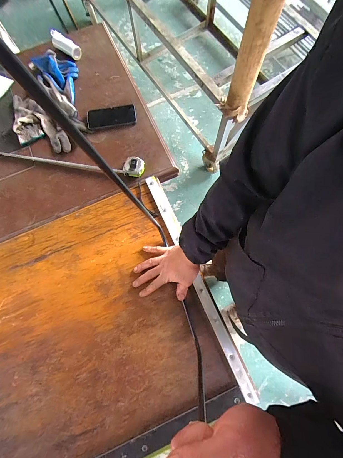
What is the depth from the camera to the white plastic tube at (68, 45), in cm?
80.0
